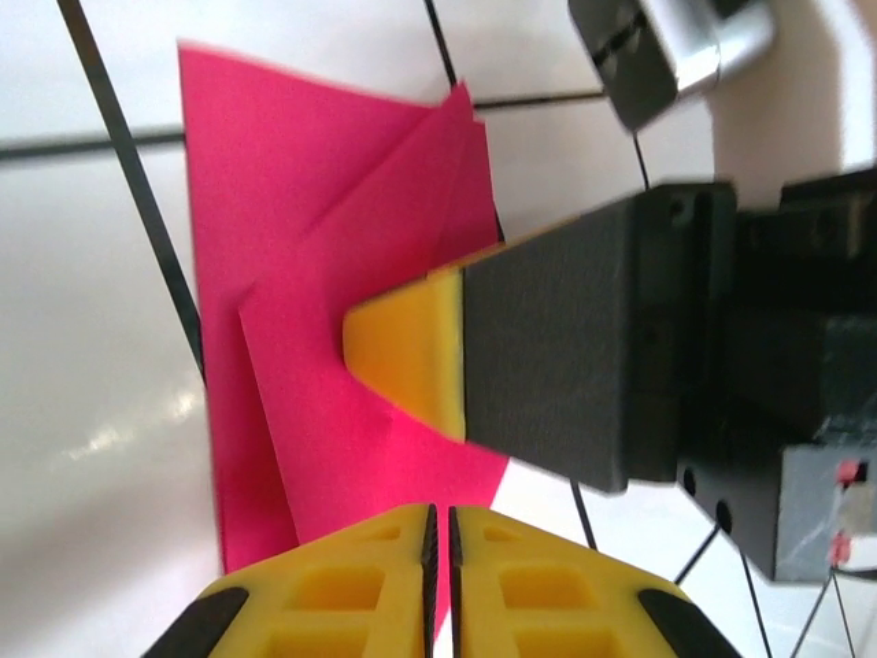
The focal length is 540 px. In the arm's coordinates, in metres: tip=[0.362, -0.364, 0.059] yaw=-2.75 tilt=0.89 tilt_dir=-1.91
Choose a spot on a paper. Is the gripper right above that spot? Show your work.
Paper: pixel (329, 233)
Going straight down, the gripper lands at: (317, 498)
Error right in the image ≈ 0.000 m
Error up in the image ≈ 0.065 m
Image right, in the arm's axes = (cos(yaw), sin(yaw)) = (cos(-2.75), sin(-2.75)) = (-0.924, -0.382)
Image up, in the arm's axes = (-sin(yaw), cos(yaw)) = (0.382, -0.924)
Move = error right × image right + error up × image up = 0.000 × (-0.924, -0.382) + 0.065 × (0.382, -0.924) = (0.025, -0.060) m
New position = tip + move = (0.362, -0.364) + (0.025, -0.060) = (0.387, -0.424) m
Distance to move = √(0.025² + (-0.060)²) = 0.065 m
Lined up (within 0.02 m)? 0.065 ≥ 0.02, so no
